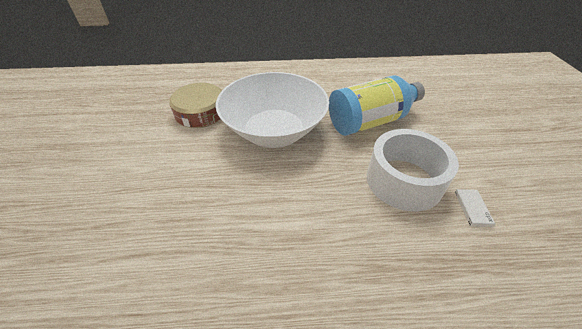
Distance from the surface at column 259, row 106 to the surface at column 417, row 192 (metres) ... 0.280 m
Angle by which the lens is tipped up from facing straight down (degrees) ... 44°
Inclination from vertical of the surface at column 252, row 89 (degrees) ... 33°
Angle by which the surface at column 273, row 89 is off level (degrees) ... 56°
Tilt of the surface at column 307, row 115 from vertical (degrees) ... 37°
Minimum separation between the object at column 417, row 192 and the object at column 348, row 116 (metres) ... 0.041 m
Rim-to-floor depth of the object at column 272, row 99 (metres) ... 0.049 m
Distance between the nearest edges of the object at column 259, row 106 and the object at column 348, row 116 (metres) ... 0.007 m
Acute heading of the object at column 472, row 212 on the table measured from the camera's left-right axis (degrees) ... 88°
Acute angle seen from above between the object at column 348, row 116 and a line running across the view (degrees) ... 24°
